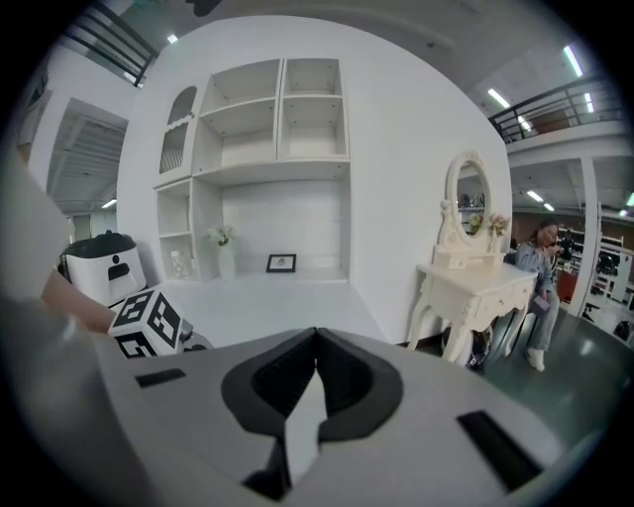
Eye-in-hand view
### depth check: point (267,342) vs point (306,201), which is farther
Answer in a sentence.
Point (306,201) lies farther out.

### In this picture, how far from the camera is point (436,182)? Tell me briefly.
About 79.3 cm from the camera.

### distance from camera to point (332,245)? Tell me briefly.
About 83.8 cm.

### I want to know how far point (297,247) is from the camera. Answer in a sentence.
Its depth is about 82.9 cm.

